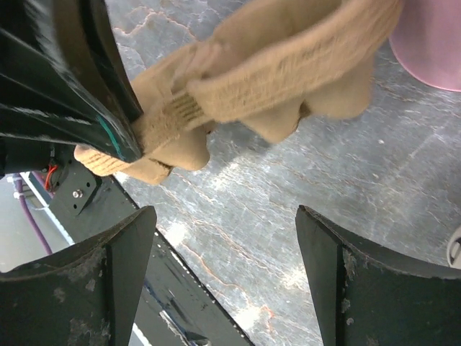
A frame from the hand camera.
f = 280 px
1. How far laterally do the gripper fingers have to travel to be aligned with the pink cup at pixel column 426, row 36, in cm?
13.7 cm to the right
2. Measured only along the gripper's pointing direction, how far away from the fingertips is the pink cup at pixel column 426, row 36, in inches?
4.4 in
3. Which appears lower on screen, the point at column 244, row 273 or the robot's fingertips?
the point at column 244, row 273
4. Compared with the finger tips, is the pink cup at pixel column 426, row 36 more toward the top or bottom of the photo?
top
